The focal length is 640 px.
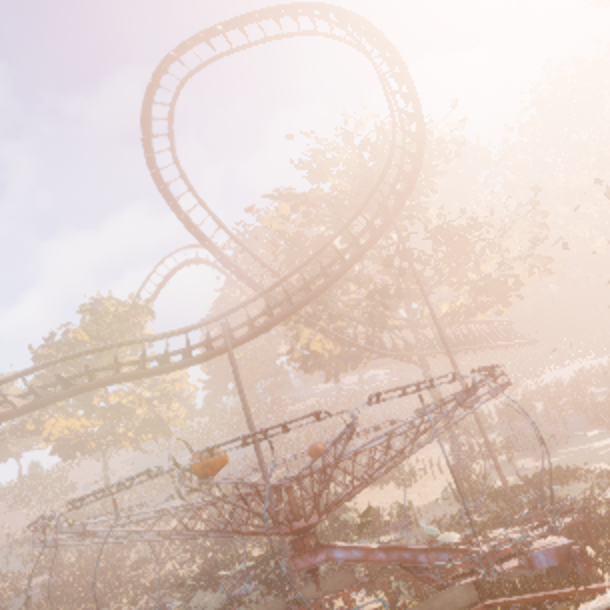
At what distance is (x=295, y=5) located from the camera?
1089 inches

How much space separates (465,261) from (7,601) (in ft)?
102

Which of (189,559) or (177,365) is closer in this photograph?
(177,365)

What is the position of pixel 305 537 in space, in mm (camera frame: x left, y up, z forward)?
(51, -4484, 13542)

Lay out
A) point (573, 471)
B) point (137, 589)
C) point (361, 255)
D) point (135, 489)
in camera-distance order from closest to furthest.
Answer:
1. point (573, 471)
2. point (361, 255)
3. point (137, 589)
4. point (135, 489)

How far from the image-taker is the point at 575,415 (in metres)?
39.9

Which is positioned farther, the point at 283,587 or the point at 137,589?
the point at 137,589

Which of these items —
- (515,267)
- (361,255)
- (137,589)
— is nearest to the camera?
(361,255)

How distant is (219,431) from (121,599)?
144ft

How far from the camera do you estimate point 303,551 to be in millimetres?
13423

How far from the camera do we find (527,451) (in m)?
35.8

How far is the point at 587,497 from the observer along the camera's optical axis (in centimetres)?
2016

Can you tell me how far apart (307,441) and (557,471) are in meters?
35.5

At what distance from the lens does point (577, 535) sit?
16.9 metres

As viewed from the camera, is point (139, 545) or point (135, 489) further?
point (135, 489)

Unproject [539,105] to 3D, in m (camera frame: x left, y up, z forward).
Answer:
(-22.40, 19.51, 60.47)

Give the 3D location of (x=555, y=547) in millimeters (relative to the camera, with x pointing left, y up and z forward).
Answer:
(-4703, -4464, 13200)

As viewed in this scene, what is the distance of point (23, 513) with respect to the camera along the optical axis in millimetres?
60067

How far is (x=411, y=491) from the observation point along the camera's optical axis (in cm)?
3531

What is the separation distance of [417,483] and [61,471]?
1851 inches

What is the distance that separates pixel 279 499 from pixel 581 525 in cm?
818

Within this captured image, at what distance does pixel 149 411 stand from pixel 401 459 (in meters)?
33.2

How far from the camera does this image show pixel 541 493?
550 inches
